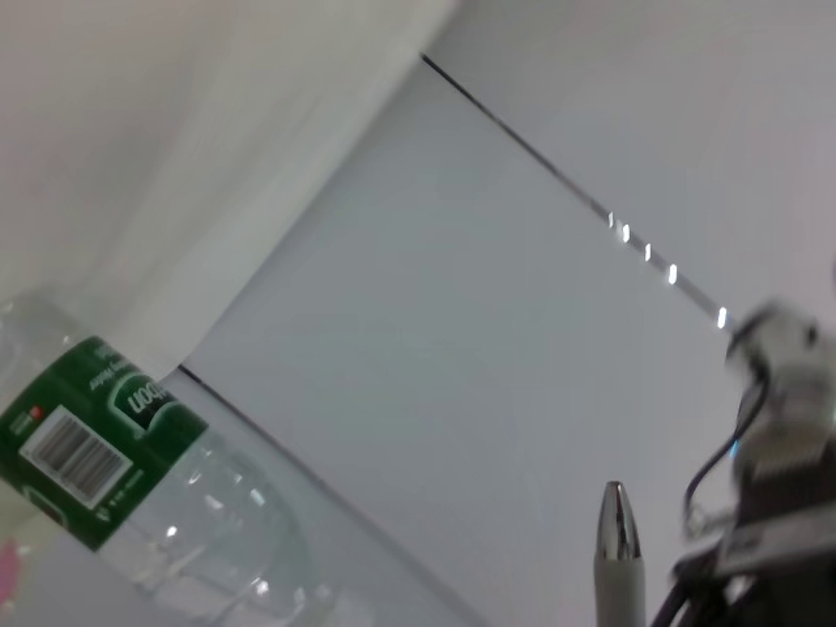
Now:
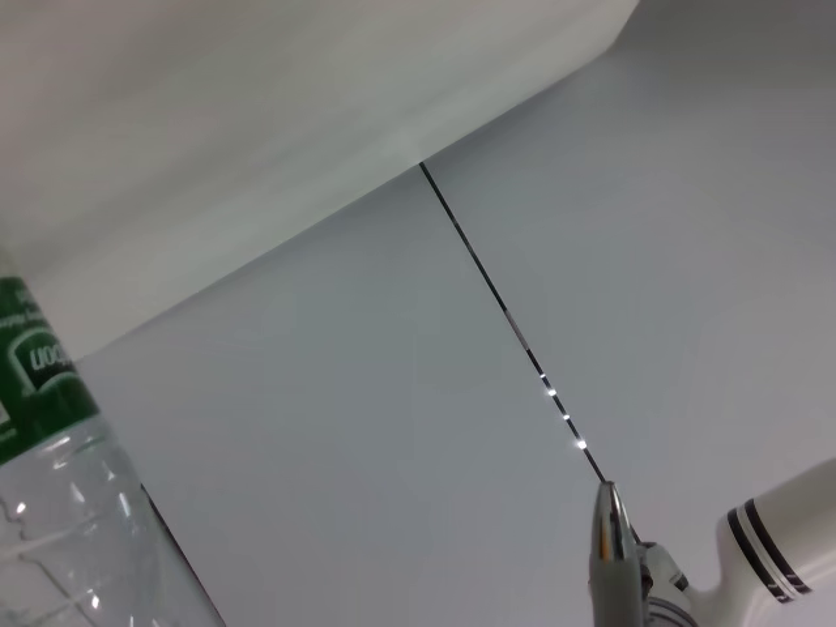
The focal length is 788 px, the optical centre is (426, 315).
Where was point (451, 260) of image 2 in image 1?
[490, 146]
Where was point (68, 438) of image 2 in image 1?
[191, 456]
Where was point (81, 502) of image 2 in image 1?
[220, 508]
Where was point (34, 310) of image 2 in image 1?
[117, 360]
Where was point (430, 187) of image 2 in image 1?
[444, 79]
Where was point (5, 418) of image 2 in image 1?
[129, 464]
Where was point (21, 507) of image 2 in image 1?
[172, 530]
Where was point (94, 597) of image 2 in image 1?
[261, 584]
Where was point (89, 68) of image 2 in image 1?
[73, 136]
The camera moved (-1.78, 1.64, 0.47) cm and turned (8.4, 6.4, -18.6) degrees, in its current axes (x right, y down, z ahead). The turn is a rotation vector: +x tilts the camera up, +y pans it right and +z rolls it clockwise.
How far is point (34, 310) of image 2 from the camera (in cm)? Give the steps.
Same point in image 1: (117, 360)
Lens distortion: small
Without the rotation = (117, 360) rotated by (-8.4, -6.4, 18.6) degrees = (-9, 358)
Disparity in y = 358 - 310 = 48 px
Pixels from centre = 358 - 315 = 43 px
Depth = (focal length * move down - pixels from centre * move ahead) / disparity = (788 * 1.64 - 43 * 0.47) / 48 = (1292.32 - 20.21) / 48 = 1272.11 / 48 = 26.5 cm
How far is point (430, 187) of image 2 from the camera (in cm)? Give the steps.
Same point in image 1: (444, 79)
Lens distortion: small
Without the rotation = (444, 79) rotated by (-8.4, -6.4, 18.6) degrees = (412, 202)
Disparity in x = 412 - 430 = -18 px
Pixels from centre = 412 - 426 = -14 px
Depth = (focal length * move right - pixels from centre * move ahead) / disparity = (788 * (-1.78) - (-14) * 0.47) / (-18) = (-1402.64 - (-6.58)) / (-18) = -1396.06 / (-18) = 77.6 cm
